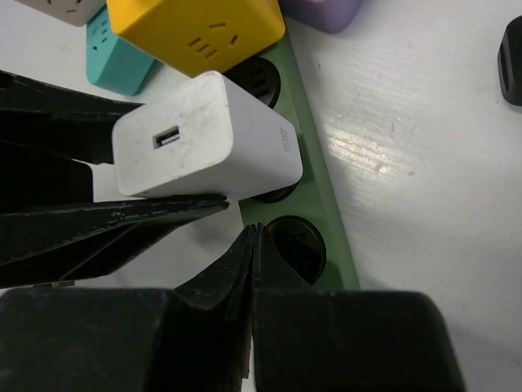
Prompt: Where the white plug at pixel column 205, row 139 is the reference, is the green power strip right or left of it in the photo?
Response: right

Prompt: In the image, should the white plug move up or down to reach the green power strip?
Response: down

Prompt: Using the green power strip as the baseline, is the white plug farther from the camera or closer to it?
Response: closer

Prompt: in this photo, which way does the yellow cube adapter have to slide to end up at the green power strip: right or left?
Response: right

